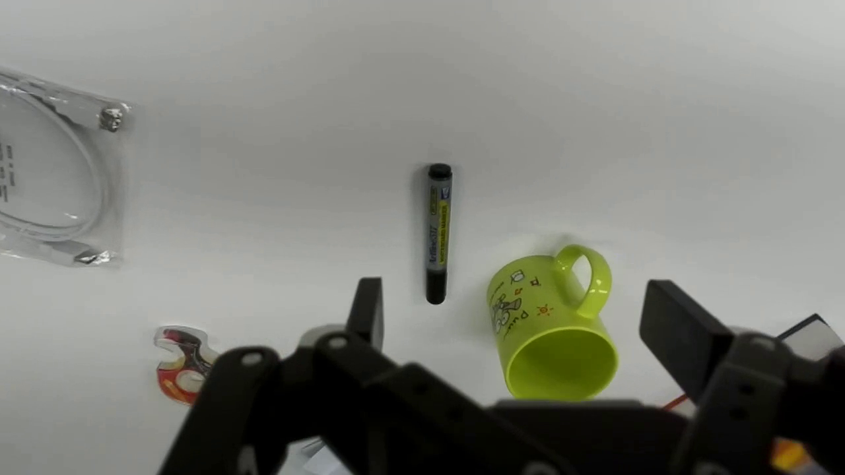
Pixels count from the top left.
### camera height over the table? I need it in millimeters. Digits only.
352

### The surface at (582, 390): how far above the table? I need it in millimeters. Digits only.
86

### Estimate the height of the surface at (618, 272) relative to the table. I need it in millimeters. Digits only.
0

